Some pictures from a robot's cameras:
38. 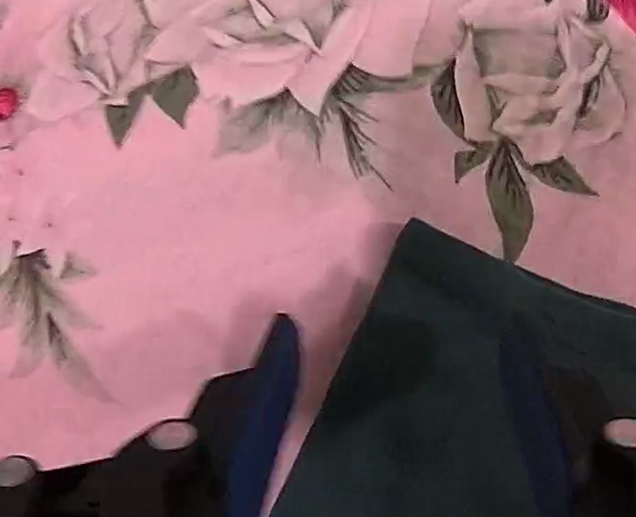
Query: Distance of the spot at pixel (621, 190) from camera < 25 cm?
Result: Yes.
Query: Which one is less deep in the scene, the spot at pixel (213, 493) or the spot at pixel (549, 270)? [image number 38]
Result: The spot at pixel (213, 493).
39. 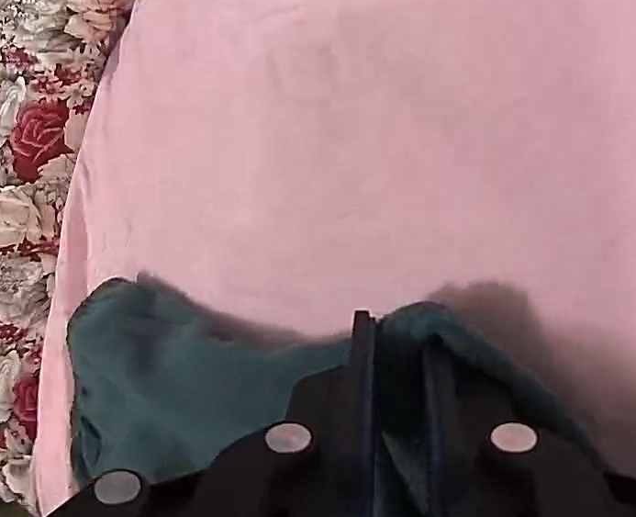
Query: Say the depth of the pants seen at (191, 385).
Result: Around 18.2 cm.
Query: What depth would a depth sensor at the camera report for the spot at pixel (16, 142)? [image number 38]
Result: Around 18.3 cm.
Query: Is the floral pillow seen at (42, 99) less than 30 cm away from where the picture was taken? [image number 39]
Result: No.
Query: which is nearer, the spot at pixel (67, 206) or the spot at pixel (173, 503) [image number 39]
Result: The spot at pixel (173, 503).
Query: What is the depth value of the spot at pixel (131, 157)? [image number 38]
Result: Around 17.4 cm.
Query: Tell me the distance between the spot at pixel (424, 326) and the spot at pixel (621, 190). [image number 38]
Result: Around 7.6 cm.
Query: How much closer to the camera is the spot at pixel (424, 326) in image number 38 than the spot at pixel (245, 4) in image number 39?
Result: 11.4 cm.
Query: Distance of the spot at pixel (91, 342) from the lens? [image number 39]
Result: Around 25.3 cm.
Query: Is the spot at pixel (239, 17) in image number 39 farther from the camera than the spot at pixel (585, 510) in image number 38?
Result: Yes.
